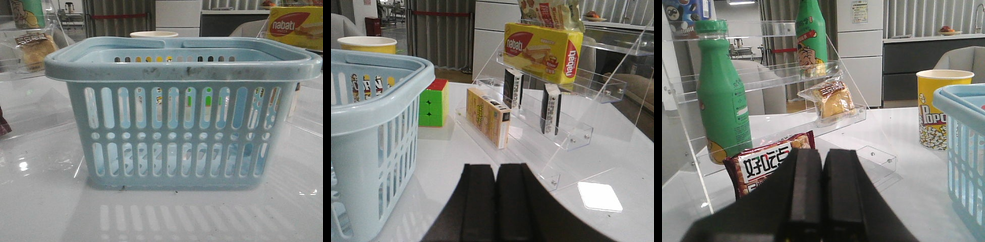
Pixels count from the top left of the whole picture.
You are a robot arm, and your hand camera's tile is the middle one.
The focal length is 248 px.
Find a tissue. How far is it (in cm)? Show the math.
Location: (551, 109)
Edge pixels: (548, 133), (553, 84)
Apparent size = √((553 - 548)² + (133 - 84)²) = 49 px
Real size ≈ 8.1 cm
Distance = focal length × real size / apparent size = 248 × 8.1 / 49 = 41.0 cm
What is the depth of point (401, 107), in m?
0.233
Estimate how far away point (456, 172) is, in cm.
43.3
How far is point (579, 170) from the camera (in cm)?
46.5
